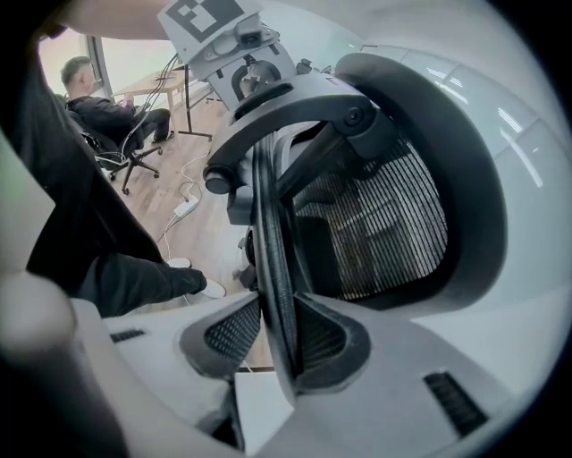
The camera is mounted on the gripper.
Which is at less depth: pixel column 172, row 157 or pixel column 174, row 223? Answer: Pixel column 174, row 223.
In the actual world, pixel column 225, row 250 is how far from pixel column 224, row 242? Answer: 6.3 centimetres.
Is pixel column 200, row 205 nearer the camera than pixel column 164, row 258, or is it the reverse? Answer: Pixel column 164, row 258.
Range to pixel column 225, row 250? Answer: 106.2 centimetres.
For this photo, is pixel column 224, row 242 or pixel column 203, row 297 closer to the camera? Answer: Pixel column 203, row 297.
